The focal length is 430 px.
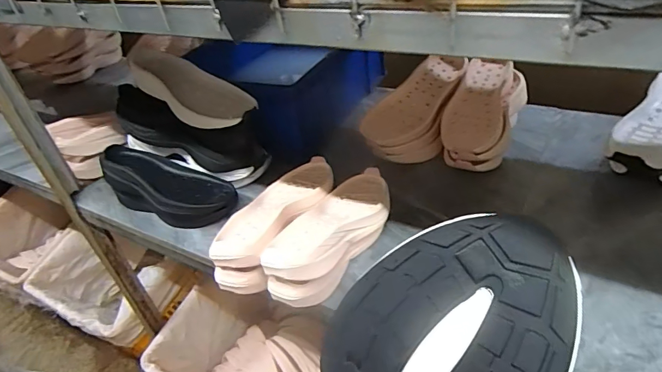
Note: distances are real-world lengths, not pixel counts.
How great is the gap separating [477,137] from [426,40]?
47.0 centimetres

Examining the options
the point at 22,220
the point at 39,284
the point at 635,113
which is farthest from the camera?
the point at 22,220

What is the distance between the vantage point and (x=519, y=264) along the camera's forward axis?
0.23m

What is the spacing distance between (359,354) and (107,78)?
1.53 metres

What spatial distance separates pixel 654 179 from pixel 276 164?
618 millimetres

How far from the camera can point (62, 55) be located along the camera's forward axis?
146.7cm

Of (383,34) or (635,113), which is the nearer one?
(383,34)

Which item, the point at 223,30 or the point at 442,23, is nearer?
the point at 442,23

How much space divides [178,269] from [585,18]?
1.31 metres

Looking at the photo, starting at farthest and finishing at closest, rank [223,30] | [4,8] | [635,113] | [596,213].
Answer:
[635,113]
[596,213]
[4,8]
[223,30]

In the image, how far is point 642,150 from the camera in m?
0.66

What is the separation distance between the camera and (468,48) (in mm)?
272

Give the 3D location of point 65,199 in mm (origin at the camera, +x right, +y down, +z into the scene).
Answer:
(-538, 28, 866)

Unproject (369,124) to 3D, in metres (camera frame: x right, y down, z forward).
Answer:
(0.072, -0.114, 0.793)

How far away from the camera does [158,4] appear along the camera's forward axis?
39.7 centimetres

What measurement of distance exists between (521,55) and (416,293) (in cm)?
15.6

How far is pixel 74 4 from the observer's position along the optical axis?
1.531 ft

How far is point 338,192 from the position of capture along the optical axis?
0.70 meters

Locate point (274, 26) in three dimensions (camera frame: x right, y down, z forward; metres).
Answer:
(-0.045, -0.127, 0.341)

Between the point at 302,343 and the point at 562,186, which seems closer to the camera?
the point at 562,186

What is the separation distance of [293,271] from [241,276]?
0.10 metres

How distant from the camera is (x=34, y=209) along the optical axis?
183.1 cm

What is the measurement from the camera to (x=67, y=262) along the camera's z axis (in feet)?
4.86
